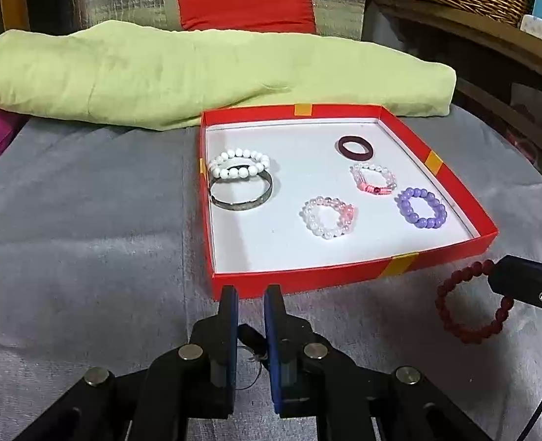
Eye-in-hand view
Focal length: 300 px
1. i need the depth for the surface at (402, 140)
Approx. 379 millimetres.
2. What's the camera depth reading for the surface at (167, 378)?
Approx. 68 millimetres.
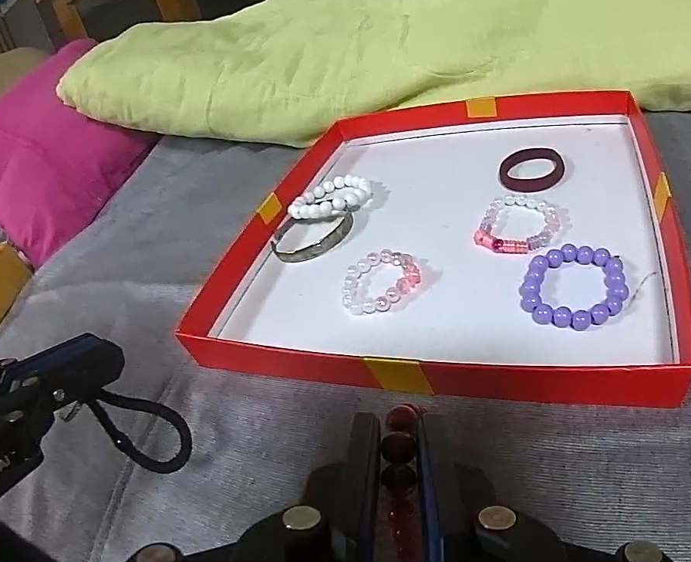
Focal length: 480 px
3. i need the depth for the surface at (181, 87)
Approx. 494 millimetres.
4. What's the camera depth reading for the surface at (345, 238)?
Approx. 324 millimetres.
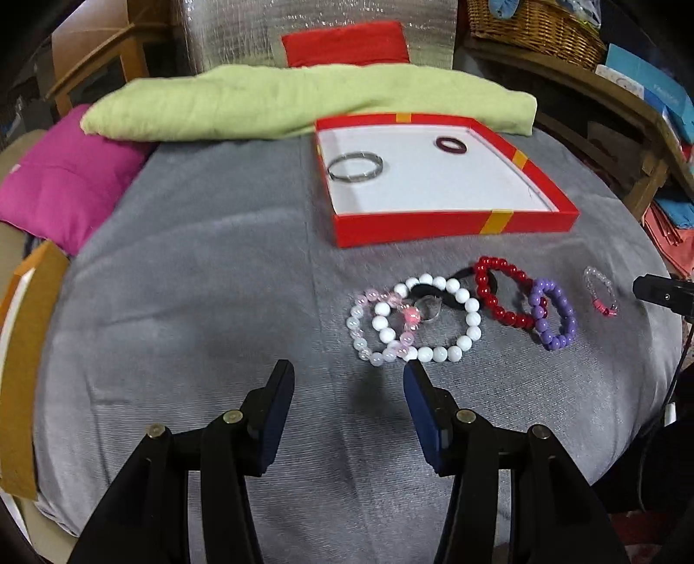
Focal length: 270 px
5. i need the depth for the surface at (165, 225)
Approx. 246 millimetres.
6. What's the camera depth reading for the surface at (291, 321)?
Approx. 172 millimetres.
